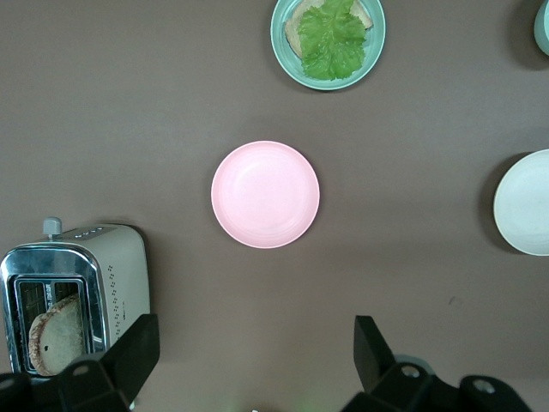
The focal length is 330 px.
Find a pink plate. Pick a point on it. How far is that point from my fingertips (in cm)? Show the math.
Where the fingertips would meet: pixel (256, 335), depth: about 16.4 cm
Pink plate: pixel (264, 194), depth: about 63.4 cm
Forward = object depth - fingertip depth = 63.4 - 16.4 = 47.0 cm
Right of the fingertips: about -1.4 cm
Down from the fingertips: about -9.1 cm
Total distance = sqrt(forward^2 + right^2 + down^2) = sqrt(47.0^2 + (-1.4)^2 + (-9.1)^2) = 47.9 cm
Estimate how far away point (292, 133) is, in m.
0.62
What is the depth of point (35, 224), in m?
0.65
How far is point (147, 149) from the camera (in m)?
0.63
